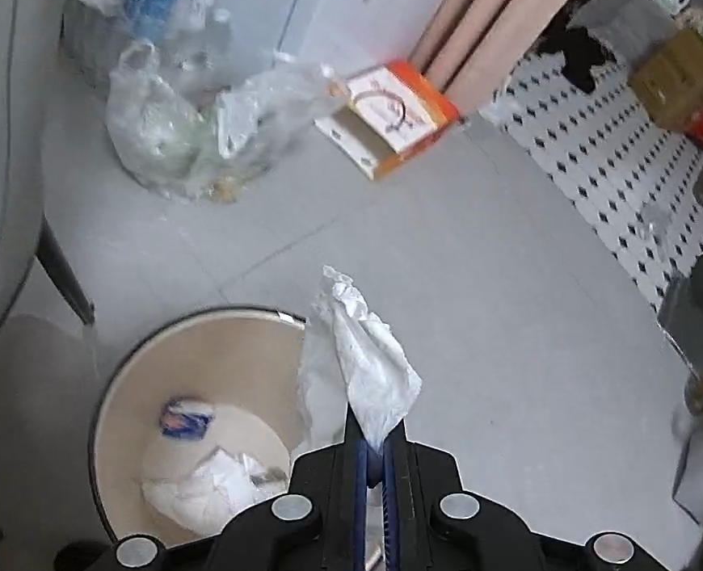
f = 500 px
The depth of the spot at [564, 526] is 86.0cm.
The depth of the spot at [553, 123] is 147.2cm.
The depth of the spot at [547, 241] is 119.8cm.
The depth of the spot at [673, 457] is 104.6cm.
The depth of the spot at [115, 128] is 73.3cm.
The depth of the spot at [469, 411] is 90.6cm.
